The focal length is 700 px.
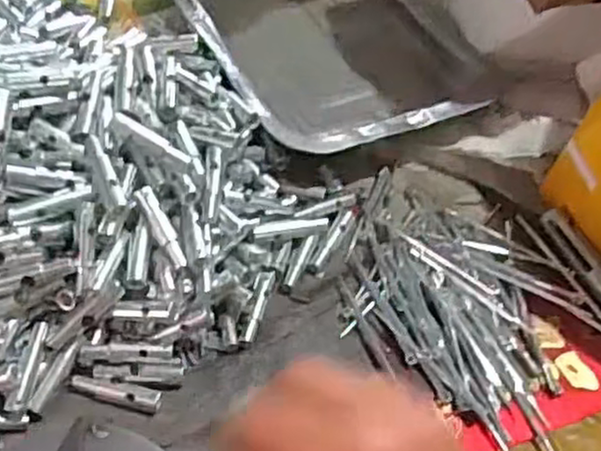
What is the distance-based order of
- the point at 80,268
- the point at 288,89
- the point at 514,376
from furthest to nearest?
the point at 288,89, the point at 514,376, the point at 80,268

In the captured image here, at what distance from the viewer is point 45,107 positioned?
0.400 metres

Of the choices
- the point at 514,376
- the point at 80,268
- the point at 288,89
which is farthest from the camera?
the point at 288,89

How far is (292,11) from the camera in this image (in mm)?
612

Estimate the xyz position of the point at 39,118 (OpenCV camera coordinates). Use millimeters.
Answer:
(-150, -60, 398)

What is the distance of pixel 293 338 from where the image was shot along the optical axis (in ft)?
1.366

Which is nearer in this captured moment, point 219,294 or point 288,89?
point 219,294

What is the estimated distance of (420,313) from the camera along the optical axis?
0.429 metres

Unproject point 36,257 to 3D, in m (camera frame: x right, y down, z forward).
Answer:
(-0.144, 0.017, 0.367)

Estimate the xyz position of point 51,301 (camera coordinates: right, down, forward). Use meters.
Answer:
(-0.138, 0.042, 0.372)

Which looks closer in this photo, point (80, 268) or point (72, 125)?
point (80, 268)

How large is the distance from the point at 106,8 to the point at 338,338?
1.110 feet

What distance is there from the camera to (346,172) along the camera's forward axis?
0.501 meters

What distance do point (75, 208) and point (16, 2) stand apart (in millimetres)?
234

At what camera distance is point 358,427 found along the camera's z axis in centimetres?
25.9

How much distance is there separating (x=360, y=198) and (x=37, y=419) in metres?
0.256

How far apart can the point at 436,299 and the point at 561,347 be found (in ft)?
0.254

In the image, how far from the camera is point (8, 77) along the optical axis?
392mm

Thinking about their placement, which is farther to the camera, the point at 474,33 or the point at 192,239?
the point at 474,33

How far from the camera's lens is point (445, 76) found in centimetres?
55.9

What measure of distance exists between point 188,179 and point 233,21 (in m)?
0.234

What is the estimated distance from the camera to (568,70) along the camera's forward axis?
0.577m

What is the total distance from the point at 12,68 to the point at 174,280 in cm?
15.5
